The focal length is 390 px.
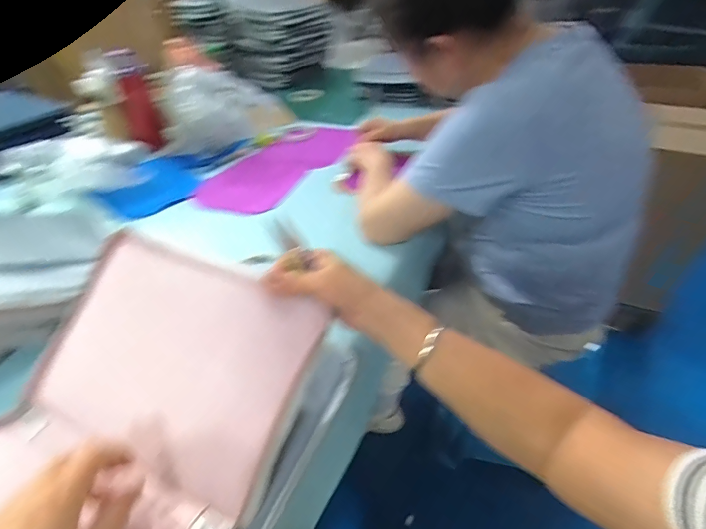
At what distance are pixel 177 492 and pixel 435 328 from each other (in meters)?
0.277

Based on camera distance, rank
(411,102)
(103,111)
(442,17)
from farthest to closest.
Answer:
(411,102) > (103,111) > (442,17)

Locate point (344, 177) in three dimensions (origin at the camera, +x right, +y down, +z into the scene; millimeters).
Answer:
(-18, -180, 823)

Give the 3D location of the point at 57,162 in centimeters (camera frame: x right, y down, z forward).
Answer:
(-61.1, -21.1, 81.6)

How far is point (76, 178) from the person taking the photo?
0.782m

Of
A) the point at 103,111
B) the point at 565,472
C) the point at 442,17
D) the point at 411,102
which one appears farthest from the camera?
the point at 411,102

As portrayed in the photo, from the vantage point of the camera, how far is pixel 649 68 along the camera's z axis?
57.87 inches

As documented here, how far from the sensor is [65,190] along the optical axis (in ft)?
2.545

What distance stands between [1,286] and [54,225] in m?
0.235

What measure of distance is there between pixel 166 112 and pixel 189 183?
247 mm

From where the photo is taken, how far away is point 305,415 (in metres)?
0.402

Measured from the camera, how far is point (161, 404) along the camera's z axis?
0.375 meters

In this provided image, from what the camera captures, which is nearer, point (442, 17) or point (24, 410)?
point (24, 410)

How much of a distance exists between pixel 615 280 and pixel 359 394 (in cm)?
45.6

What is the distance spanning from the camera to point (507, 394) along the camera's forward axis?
0.357 m

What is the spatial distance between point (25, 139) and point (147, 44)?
1.098 m

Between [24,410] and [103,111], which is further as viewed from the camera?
[103,111]

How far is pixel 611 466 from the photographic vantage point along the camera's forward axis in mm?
293

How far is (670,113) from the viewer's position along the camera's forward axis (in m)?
1.099

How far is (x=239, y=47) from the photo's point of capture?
1.345 metres

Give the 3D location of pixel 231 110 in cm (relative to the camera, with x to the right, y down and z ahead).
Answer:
(-28.6, -36.4, 93.3)

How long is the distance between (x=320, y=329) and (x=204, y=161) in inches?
28.37

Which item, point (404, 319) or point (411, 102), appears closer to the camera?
point (404, 319)
